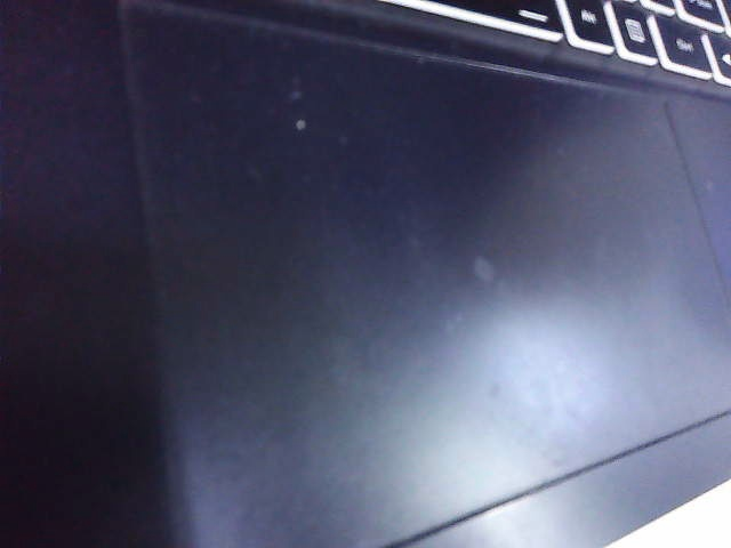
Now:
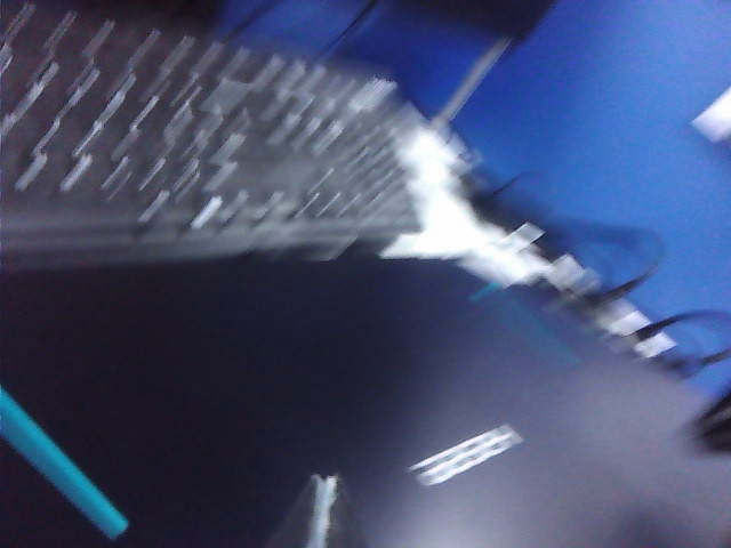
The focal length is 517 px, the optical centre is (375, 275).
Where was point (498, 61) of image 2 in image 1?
out of view
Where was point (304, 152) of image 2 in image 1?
out of view
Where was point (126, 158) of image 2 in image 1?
out of view
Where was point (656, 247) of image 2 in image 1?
out of view
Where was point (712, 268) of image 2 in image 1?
out of view
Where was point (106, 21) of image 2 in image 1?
out of view
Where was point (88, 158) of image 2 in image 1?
out of view
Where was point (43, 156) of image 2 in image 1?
out of view
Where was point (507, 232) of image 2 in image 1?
out of view
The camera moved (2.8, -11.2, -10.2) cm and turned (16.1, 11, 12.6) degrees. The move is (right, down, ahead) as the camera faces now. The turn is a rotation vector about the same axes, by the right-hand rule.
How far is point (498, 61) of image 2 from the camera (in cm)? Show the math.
Same point in image 1: out of view, so can't triangulate
Estimated depth ≈ 73.3 cm
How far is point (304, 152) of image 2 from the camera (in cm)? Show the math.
Same point in image 1: out of view, so can't triangulate
Estimated depth ≈ 36.5 cm
